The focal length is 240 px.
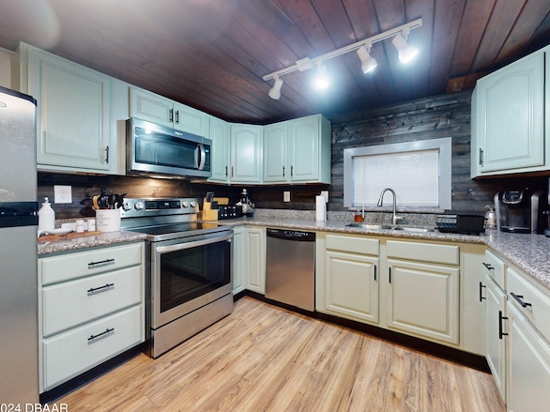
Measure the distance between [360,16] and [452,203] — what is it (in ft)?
5.92

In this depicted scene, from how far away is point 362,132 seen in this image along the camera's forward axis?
2641 mm

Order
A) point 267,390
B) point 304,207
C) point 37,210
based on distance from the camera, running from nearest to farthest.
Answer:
point 37,210 → point 267,390 → point 304,207

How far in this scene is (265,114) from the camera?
2.88 meters

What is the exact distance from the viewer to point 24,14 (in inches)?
51.2

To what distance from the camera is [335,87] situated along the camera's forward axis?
2.14m

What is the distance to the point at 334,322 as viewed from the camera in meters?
2.19

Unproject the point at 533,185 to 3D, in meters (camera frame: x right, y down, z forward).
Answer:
(2.08, -0.17, 1.85)

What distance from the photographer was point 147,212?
2332 mm

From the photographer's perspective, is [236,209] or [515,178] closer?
[515,178]

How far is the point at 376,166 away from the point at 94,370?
2886mm

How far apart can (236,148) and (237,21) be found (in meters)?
1.65

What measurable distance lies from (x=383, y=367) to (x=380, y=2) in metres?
2.19

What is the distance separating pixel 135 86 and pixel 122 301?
1.68 meters

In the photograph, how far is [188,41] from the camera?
1.52 meters

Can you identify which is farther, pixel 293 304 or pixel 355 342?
pixel 293 304

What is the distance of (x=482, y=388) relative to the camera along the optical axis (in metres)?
1.41

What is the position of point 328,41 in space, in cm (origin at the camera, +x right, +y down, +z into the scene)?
(35, -106, 152)

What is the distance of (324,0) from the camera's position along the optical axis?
1204 millimetres

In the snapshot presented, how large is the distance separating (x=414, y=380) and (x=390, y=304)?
0.50 m

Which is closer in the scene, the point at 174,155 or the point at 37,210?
the point at 37,210

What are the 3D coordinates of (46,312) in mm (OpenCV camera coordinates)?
(-1221, 567, 1326)

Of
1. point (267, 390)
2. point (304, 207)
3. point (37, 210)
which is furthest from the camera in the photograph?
point (304, 207)
